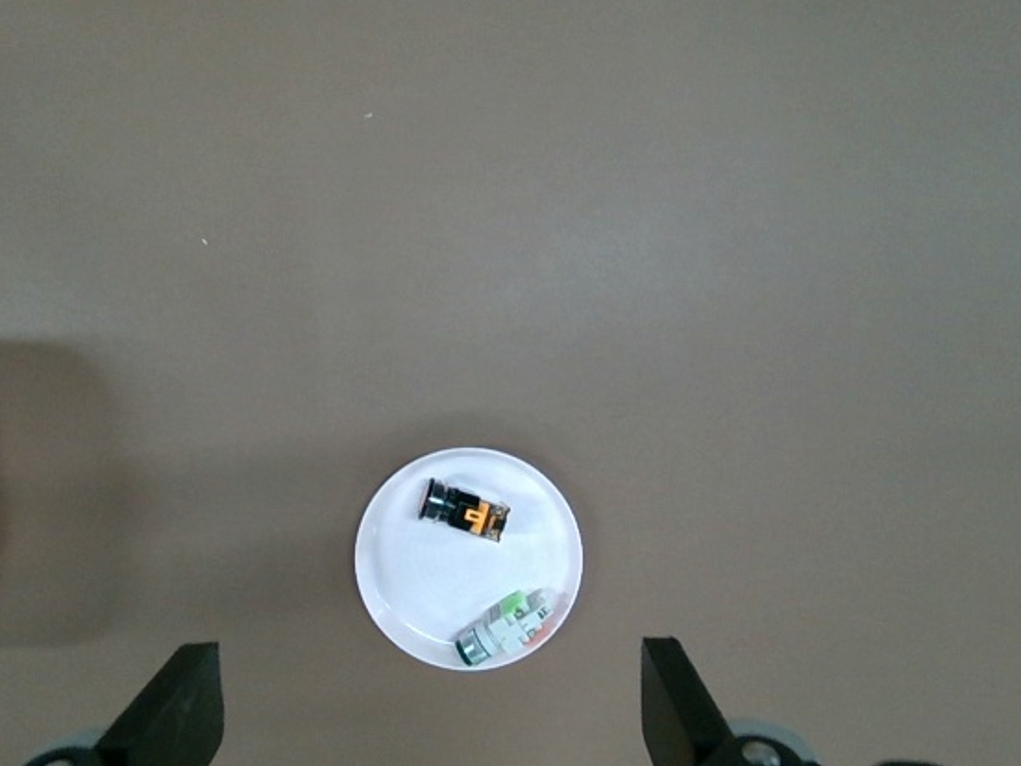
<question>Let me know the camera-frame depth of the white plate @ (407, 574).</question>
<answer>59.4 centimeters, roughly.</answer>
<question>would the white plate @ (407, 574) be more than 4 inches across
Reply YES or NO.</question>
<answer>YES</answer>
